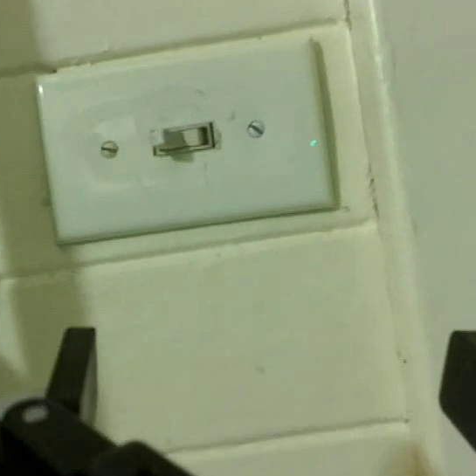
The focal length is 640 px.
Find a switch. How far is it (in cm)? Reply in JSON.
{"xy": [105, 193], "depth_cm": 26.5}
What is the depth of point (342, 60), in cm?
26.6
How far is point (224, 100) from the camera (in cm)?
26.3
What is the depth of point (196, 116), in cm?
26.3
